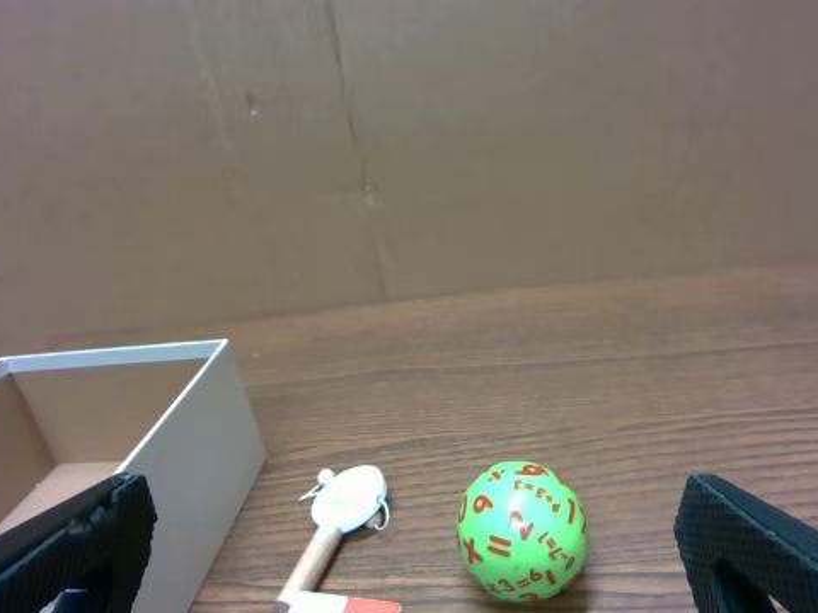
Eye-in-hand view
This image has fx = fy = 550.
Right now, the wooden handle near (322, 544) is 252 millimeters from the gripper tips.
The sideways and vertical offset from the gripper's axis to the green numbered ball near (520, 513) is 52 millimeters to the right and 124 millimeters down.
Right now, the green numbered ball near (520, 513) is 181 millimeters from the gripper tips.
